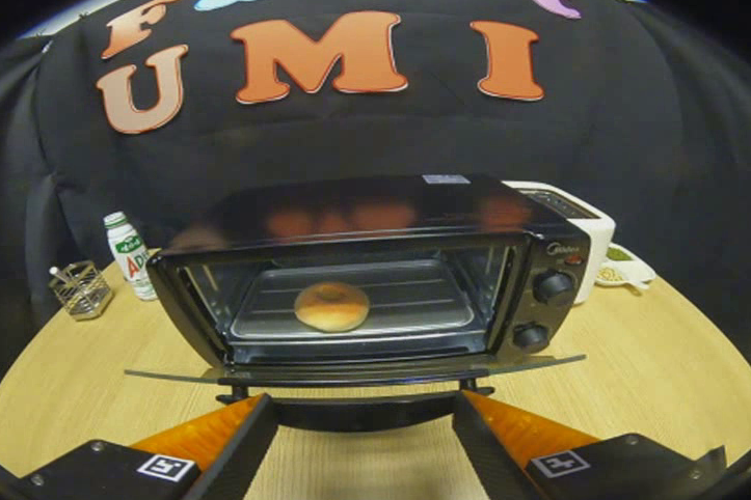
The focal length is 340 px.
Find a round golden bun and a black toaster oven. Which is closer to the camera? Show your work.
Round golden bun: pixel (330, 308), depth ≈ 31.6 cm
Black toaster oven: pixel (451, 277), depth ≈ 40.2 cm
Comparison: 31.6 < 40.2
Answer: round golden bun
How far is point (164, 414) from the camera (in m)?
0.30
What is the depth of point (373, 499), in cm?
21.7
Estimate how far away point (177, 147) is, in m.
0.73
